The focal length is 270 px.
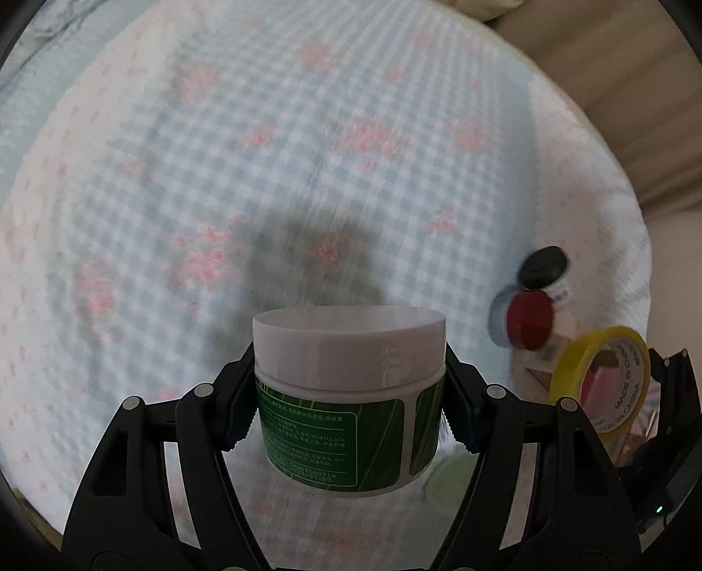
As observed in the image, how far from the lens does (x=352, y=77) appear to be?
0.214 m

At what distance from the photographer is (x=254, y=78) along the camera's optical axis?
18.7 cm

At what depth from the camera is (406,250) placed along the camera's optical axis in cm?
20.0

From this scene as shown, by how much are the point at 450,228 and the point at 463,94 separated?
186 millimetres

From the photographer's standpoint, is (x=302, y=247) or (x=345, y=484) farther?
(x=302, y=247)

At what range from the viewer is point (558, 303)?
196 mm

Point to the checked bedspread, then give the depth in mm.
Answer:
[219,175], 170 mm

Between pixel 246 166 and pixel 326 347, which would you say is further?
pixel 246 166

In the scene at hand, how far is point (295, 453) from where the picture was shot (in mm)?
71

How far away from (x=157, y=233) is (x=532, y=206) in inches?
14.28

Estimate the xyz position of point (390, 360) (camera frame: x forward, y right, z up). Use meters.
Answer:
(0.069, 0.010, -0.024)

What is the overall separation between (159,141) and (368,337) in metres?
0.219

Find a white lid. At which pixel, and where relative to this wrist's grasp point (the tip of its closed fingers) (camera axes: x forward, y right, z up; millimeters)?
(349,356), offset (-64, 0, 12)

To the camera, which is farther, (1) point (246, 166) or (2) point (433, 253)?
(2) point (433, 253)

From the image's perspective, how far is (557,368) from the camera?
0.633ft

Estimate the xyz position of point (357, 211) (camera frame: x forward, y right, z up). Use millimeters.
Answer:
(194, 5, 42)

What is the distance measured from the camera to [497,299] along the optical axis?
21.8 centimetres

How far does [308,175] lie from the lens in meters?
0.188

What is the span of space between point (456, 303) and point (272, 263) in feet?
0.475

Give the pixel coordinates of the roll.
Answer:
[601,377]
